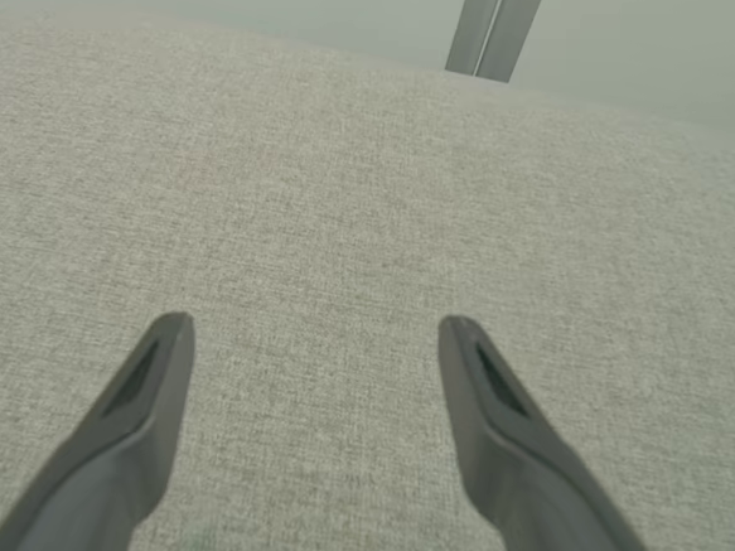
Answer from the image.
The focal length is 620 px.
Find which of the point at (658,380) and the point at (527,542) lies farther from the camera.
the point at (658,380)

In this picture, how far from the camera is the point at (138,314)?
roughly 0.181 metres

For this image, is the camera closer to the point at (694,116) or not, when compared with the point at (405,146)?
no

If you stretched a string from the point at (694,116) straight to the point at (658,380), how long would it be?
roughly 0.601 metres

